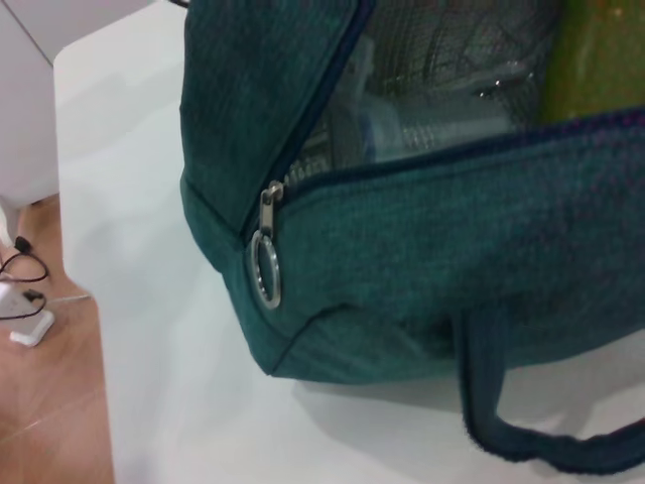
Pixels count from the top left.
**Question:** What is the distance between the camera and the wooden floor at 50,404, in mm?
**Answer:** 1355

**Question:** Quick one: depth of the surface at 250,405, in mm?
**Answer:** 350

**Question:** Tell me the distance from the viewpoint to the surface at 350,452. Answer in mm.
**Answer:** 317

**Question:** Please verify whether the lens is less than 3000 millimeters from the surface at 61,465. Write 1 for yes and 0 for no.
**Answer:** 1

